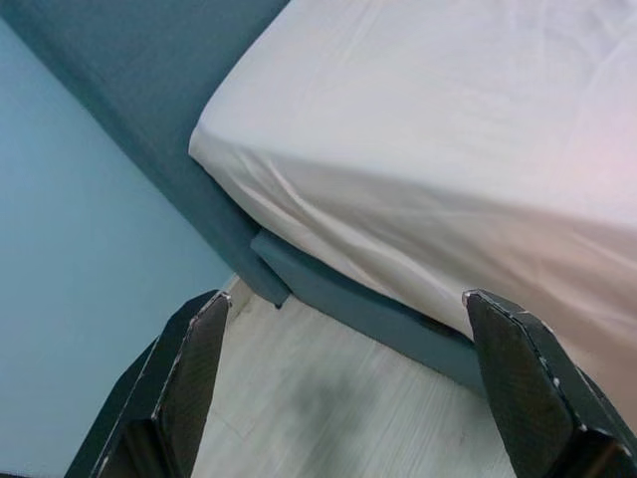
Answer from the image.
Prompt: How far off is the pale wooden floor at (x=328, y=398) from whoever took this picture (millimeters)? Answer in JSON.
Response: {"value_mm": 699}

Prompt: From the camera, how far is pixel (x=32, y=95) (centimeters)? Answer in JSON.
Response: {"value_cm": 47.6}

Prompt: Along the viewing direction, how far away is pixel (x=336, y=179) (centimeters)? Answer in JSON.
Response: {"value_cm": 41.8}

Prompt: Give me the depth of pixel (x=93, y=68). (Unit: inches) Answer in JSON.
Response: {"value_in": 17.7}

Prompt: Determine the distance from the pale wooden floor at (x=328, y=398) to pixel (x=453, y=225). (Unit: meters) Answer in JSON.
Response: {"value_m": 0.471}

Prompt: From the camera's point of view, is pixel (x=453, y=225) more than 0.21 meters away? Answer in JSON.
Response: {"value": true}

